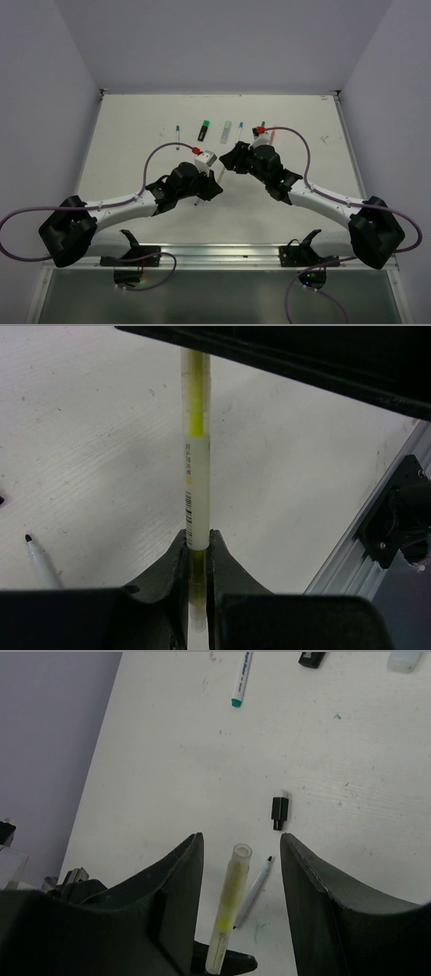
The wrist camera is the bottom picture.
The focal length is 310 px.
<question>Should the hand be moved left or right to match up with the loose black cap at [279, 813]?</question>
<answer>right</answer>
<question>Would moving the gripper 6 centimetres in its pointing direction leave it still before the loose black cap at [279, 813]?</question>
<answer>yes</answer>
